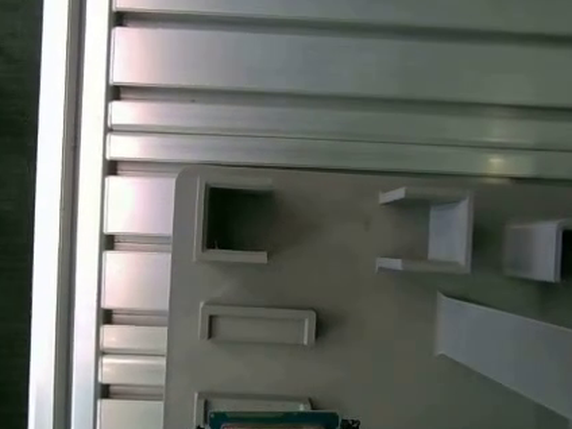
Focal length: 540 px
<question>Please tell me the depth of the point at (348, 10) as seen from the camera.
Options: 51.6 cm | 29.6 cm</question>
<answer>29.6 cm</answer>
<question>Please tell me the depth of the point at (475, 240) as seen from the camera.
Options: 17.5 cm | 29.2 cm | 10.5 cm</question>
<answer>29.2 cm</answer>
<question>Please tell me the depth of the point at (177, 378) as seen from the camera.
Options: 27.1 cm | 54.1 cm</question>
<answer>27.1 cm</answer>
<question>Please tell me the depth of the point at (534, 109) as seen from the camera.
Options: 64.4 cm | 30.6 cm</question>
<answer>30.6 cm</answer>
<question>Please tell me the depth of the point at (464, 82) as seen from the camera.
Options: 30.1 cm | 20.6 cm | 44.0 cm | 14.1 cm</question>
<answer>30.1 cm</answer>
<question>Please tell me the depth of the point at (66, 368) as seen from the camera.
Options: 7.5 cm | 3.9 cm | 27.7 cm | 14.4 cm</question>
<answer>27.7 cm</answer>
